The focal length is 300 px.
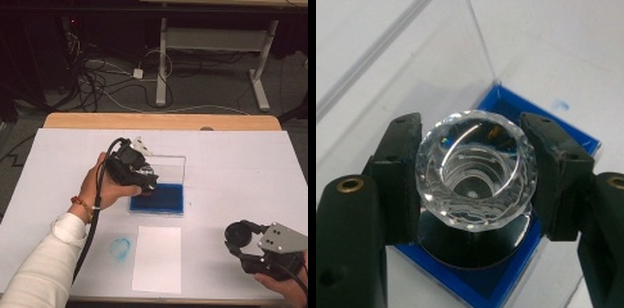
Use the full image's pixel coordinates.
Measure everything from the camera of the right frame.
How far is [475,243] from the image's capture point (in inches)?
4.27

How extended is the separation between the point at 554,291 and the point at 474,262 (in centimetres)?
10.4

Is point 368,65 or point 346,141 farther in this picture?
point 368,65

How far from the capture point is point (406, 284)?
18.5 centimetres

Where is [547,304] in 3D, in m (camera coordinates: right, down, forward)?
(0.048, 0.093, 0.182)

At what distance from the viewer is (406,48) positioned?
24.7cm

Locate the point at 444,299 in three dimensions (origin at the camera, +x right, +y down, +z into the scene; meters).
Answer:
(-0.016, 0.091, 0.182)

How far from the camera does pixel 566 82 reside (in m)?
0.236

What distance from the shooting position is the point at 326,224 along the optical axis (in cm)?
6.2

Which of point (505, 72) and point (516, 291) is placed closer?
point (516, 291)

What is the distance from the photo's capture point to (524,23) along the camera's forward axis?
25.5cm

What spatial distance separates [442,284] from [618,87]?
19.4 cm

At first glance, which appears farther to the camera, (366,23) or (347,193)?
(366,23)

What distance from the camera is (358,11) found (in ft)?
0.852

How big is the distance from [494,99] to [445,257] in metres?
0.133

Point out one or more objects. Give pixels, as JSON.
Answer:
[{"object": "faceted clear crystal stamp", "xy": [476, 170]}]

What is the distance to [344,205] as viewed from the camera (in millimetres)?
68

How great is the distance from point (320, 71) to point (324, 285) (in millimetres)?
232
